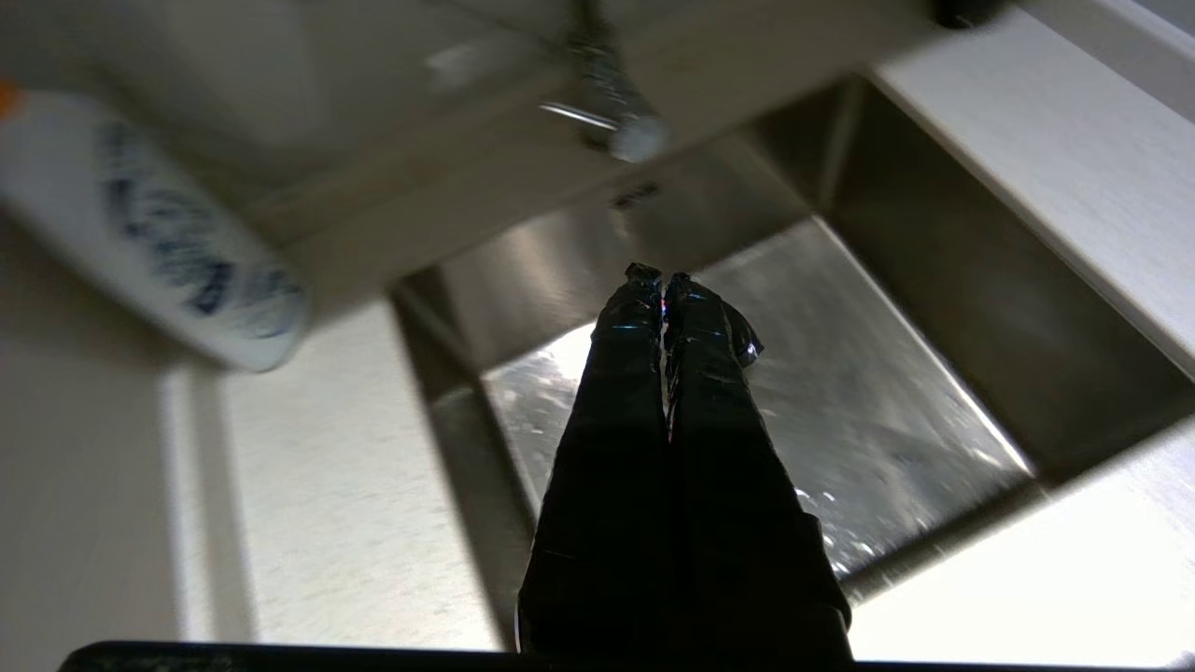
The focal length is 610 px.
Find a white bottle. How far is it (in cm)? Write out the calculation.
Location: (167, 243)
Edges: (98, 288), (194, 182)
Apparent size = √((194 − 98)² + (288 − 182)²) = 143 px
Actual size ≈ 9.3 cm
Distance from the camera = focal length × actual size ÷ apparent size = 610 × 9.3 ÷ 143 = 39.7 cm
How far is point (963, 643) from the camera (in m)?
0.352
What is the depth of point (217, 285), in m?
0.440
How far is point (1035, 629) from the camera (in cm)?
35.0
